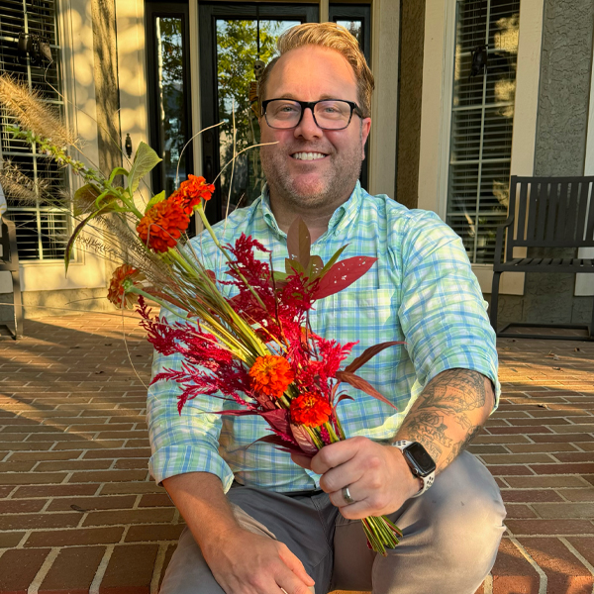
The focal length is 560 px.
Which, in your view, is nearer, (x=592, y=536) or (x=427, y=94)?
(x=592, y=536)

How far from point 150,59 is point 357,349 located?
556 centimetres

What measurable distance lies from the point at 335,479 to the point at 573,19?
15.5 ft

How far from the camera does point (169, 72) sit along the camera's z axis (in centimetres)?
607

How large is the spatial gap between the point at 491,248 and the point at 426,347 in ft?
13.1

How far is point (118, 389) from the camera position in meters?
3.07

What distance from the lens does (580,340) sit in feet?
13.8

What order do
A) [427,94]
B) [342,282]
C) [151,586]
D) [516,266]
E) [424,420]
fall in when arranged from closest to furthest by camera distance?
1. [342,282]
2. [424,420]
3. [151,586]
4. [516,266]
5. [427,94]

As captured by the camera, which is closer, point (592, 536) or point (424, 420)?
point (424, 420)

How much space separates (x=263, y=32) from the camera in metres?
6.08

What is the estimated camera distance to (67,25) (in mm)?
4852

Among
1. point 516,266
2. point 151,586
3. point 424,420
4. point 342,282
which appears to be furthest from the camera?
point 516,266

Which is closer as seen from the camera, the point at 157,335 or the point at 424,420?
the point at 157,335

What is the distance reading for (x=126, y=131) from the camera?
5629 millimetres

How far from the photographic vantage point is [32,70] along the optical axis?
189 inches

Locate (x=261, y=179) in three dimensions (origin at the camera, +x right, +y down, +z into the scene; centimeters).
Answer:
(-40, -132, 632)

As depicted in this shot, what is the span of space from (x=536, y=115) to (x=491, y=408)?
13.1ft

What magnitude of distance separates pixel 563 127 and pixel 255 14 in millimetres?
3421

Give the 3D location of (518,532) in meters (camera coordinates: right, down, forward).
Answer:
(0.65, 0.69, 1.65)

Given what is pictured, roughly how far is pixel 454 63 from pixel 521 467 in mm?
3911

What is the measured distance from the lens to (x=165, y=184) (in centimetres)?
633

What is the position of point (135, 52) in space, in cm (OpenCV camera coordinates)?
(-160, -242, 555)

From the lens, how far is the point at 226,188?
21.0 ft
